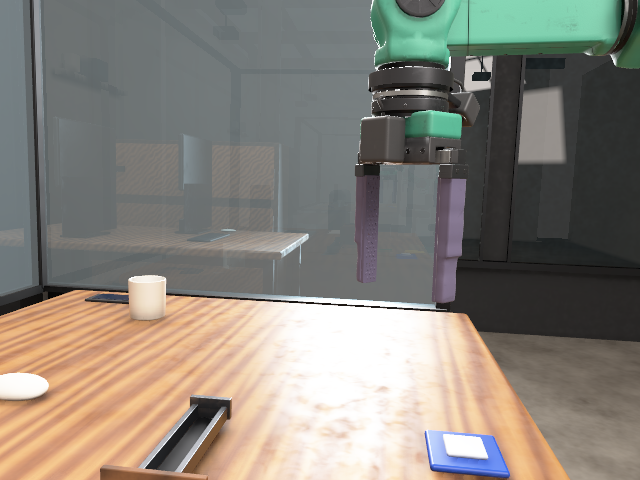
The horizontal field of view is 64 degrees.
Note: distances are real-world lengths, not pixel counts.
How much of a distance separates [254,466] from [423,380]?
0.37 meters

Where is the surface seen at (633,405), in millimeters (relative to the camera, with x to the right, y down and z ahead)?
(1618, 854, 2627)

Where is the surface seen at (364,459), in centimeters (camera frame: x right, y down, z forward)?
(5.3, 26.3, 61.1)

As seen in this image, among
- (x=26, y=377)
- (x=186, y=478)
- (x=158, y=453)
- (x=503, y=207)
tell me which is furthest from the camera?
(x=503, y=207)

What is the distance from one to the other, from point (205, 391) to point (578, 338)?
3.68 meters

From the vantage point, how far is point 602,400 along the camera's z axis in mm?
2677

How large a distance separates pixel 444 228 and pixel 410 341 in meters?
0.72

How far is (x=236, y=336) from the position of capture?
3.510 feet

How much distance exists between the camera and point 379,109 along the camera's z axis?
41.0 cm

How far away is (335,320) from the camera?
3.992ft

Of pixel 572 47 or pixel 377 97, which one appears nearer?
pixel 377 97

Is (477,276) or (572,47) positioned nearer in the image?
(572,47)

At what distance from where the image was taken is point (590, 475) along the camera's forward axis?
197.2 centimetres

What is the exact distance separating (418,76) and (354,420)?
49.5 cm

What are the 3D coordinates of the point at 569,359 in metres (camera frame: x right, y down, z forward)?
(1.619, 0.775, 3.303)

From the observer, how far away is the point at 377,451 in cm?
63.0

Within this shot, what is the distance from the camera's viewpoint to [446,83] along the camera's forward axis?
400 mm

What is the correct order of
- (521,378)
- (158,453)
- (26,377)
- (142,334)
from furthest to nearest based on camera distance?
(521,378) → (142,334) → (26,377) → (158,453)

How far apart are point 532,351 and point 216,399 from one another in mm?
3226

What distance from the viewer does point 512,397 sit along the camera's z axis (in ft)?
2.64

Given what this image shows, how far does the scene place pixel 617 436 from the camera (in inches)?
90.18

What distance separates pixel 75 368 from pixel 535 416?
2.26 metres

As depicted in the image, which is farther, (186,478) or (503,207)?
(503,207)
